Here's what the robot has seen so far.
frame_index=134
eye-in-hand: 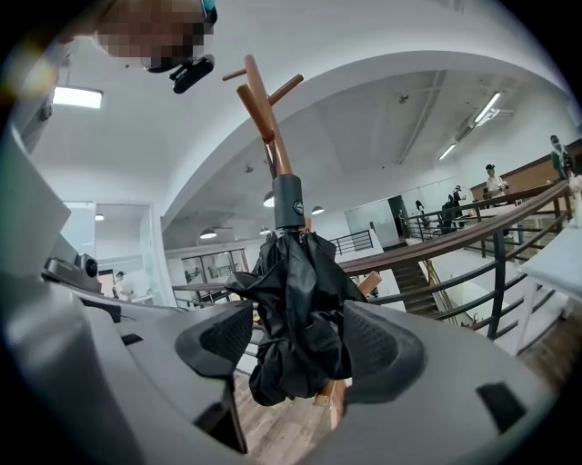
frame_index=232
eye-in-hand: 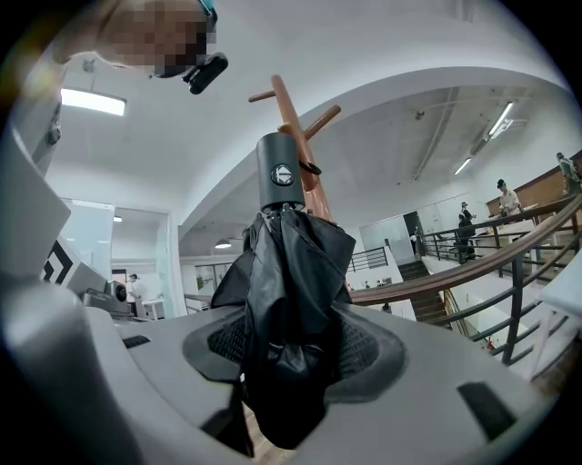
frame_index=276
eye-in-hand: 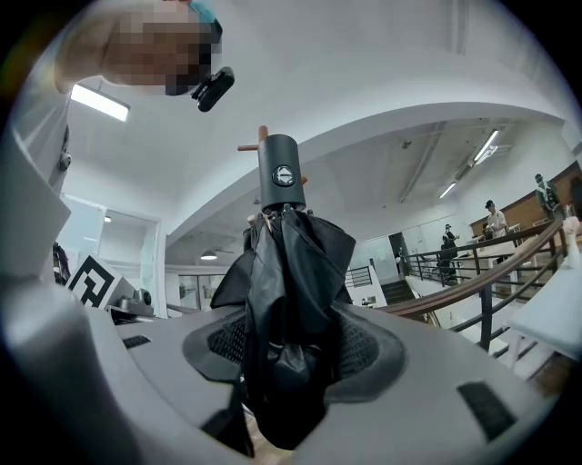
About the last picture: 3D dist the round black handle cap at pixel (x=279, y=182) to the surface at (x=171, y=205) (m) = 2.91
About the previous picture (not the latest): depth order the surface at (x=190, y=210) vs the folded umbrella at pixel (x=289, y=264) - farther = surface at (x=190, y=210)
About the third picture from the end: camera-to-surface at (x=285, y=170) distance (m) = 0.18
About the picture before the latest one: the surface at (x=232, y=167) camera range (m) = 1.21
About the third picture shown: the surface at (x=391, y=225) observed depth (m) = 4.88
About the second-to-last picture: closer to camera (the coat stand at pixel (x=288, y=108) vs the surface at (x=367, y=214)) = coat stand at pixel (x=288, y=108)
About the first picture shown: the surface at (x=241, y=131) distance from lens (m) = 0.97
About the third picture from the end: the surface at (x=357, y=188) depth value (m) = 5.16
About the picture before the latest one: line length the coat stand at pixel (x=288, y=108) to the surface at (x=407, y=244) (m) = 6.67
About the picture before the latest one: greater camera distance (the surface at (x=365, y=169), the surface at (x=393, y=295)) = surface at (x=365, y=169)
